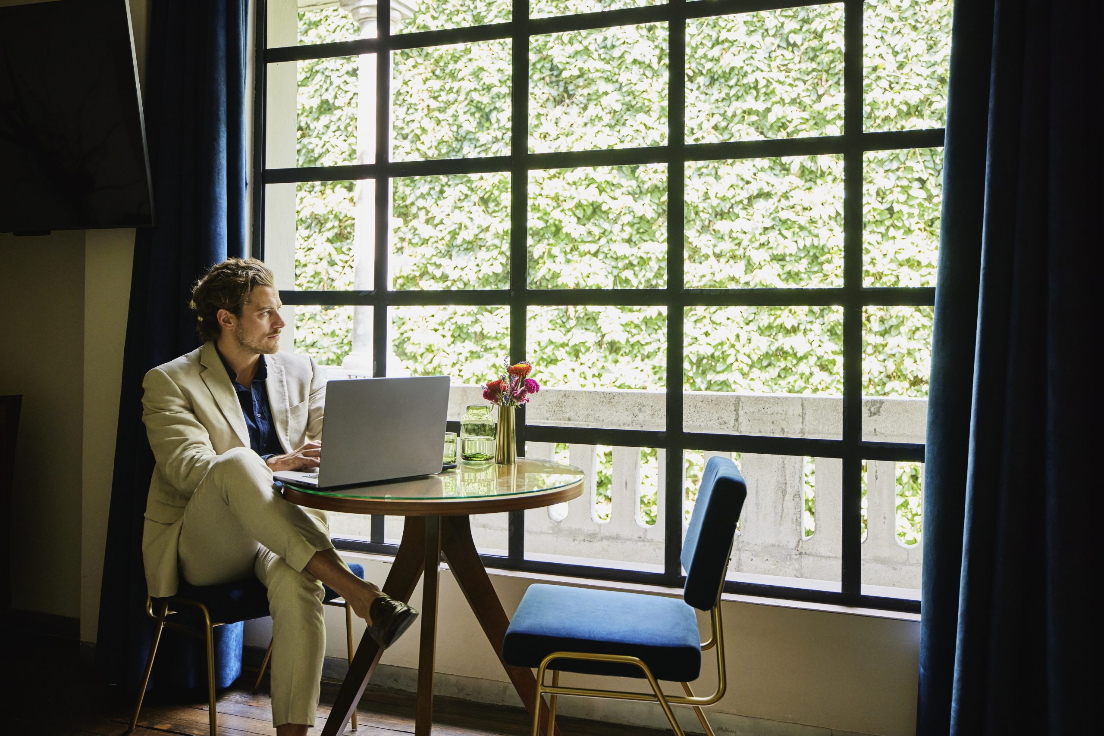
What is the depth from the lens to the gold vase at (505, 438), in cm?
201.2
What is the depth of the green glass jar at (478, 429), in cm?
199.5
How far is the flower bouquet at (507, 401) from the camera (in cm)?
201.4
